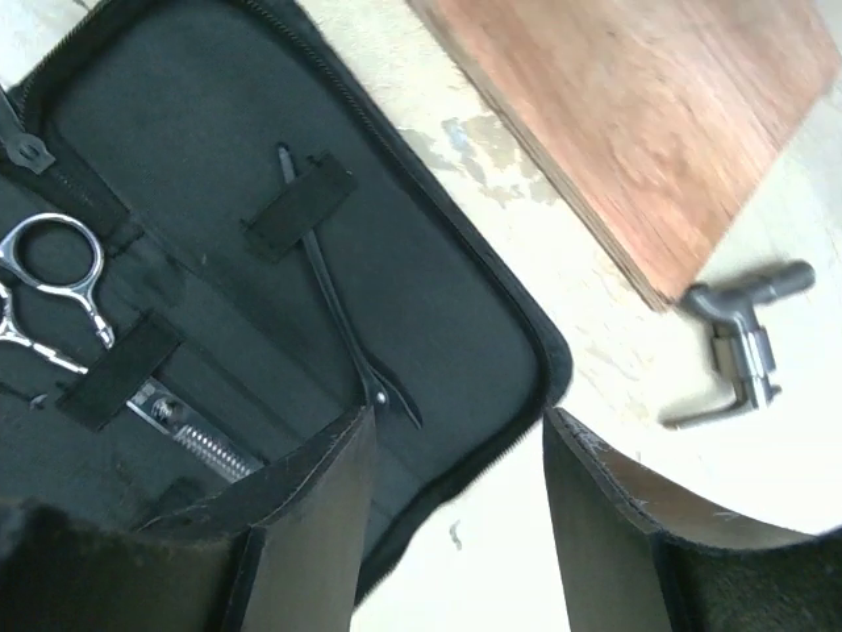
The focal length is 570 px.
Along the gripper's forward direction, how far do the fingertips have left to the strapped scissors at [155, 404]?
34 millimetres
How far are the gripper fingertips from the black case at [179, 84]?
161 millimetres
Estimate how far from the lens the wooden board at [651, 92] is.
294 millimetres
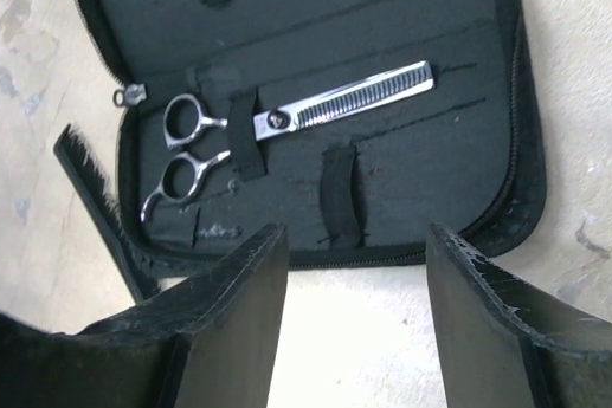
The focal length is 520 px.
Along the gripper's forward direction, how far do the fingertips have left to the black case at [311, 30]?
109 millimetres
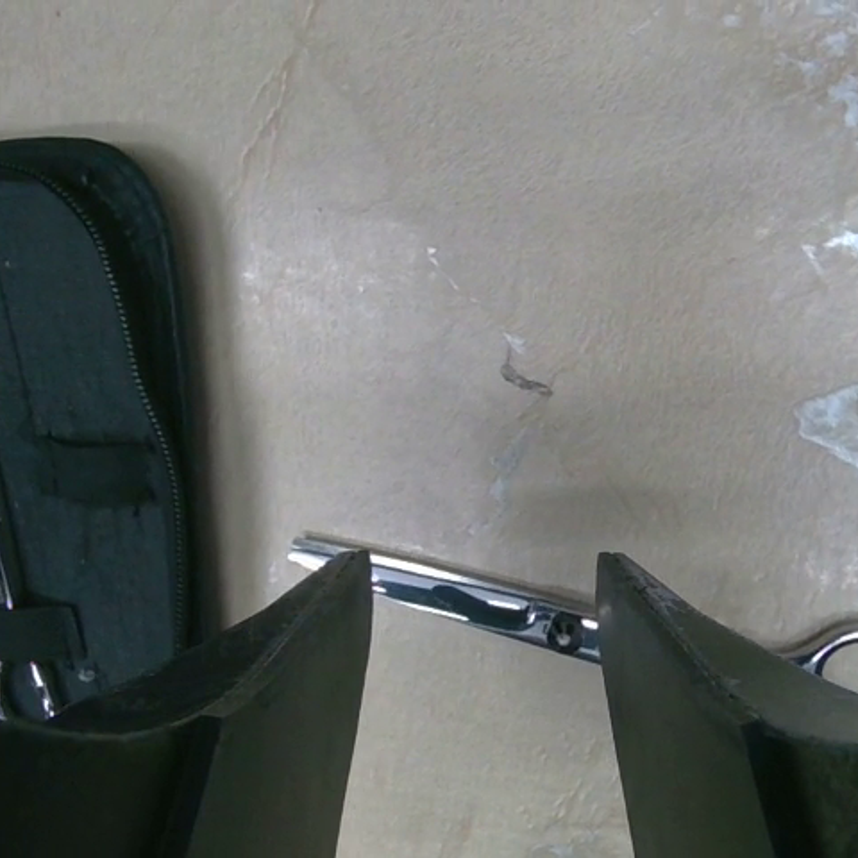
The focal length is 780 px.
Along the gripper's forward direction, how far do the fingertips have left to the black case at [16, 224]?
85 millimetres
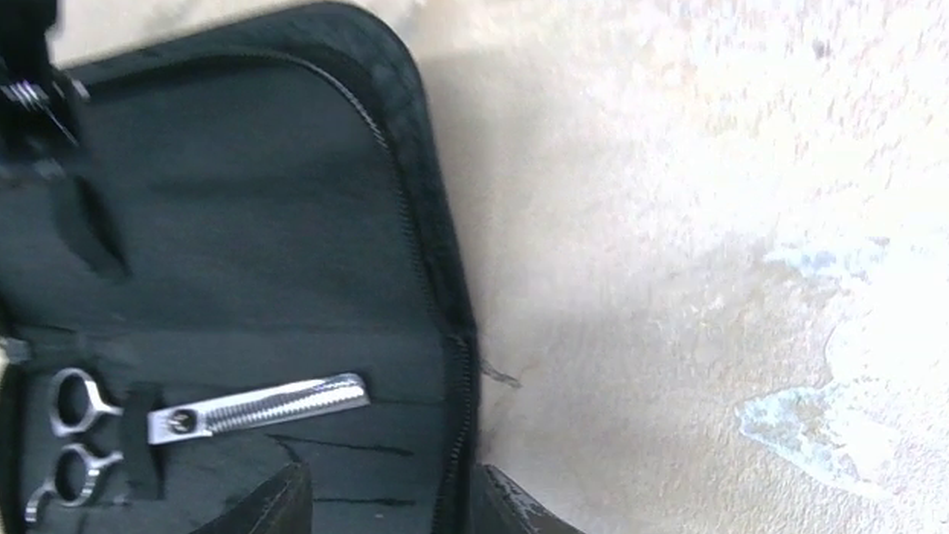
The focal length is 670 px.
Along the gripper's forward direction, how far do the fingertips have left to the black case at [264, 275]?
79 millimetres
